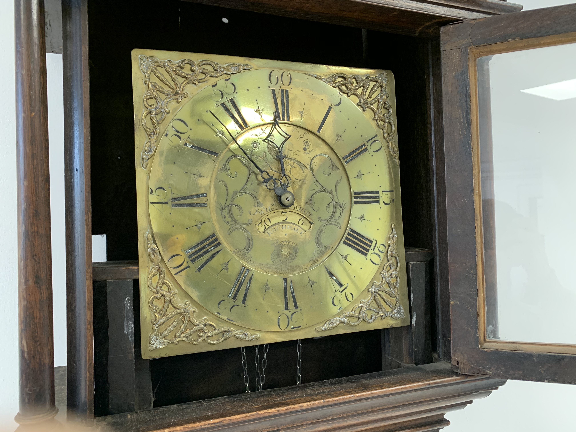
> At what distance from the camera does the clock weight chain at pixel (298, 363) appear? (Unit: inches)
Roughly 33 inches
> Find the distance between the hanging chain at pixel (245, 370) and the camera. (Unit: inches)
Roughly 32 inches
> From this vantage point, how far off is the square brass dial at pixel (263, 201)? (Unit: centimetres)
Roughly 77 centimetres
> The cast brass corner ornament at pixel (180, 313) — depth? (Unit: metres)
Roughly 0.72 metres
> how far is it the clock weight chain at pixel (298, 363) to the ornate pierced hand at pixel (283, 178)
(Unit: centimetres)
Roughly 23 centimetres
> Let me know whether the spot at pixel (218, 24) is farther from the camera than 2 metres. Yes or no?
No
